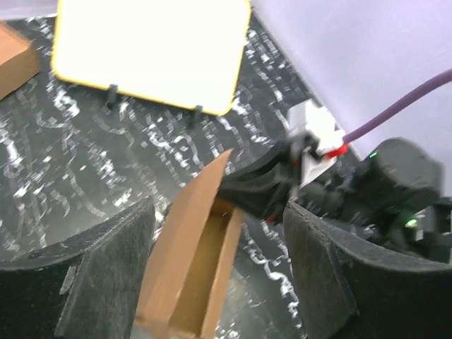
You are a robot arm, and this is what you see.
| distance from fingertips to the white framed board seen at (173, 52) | 400 mm |
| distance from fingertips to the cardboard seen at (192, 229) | 137 mm |
